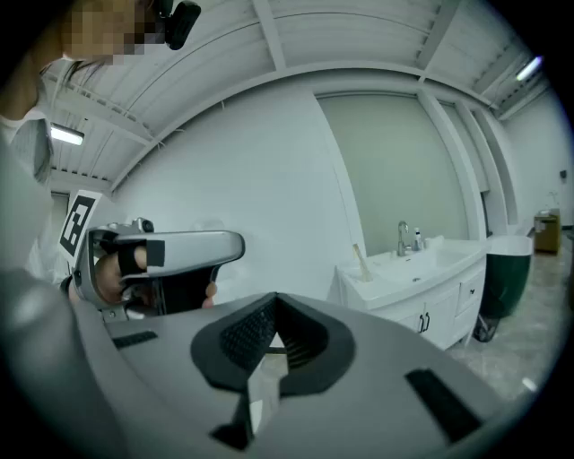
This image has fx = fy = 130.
Along the camera's viewing axis, the toothbrush @ (360,263) is 67 cm out.
The 3D distance between the spot at pixel (269,212) and the toothbrush @ (360,263) comes to 72 cm.
The spot at pixel (265,117) lies at a distance from the spot at pixel (275,215) of about 95 cm.
The range from the camera to the spot at pixel (269,212) is 103 cm.
In the real scene, the spot at pixel (163,229) and the spot at pixel (363,123) are separated by 247 cm, point to point.
As for the spot at pixel (163,229) and the spot at pixel (275,215), the farther away is the spot at pixel (163,229).
The depth of the spot at pixel (363,123) is 105 cm.
Relative to the camera, the spot at pixel (268,246) sits at a depth of 103 cm.
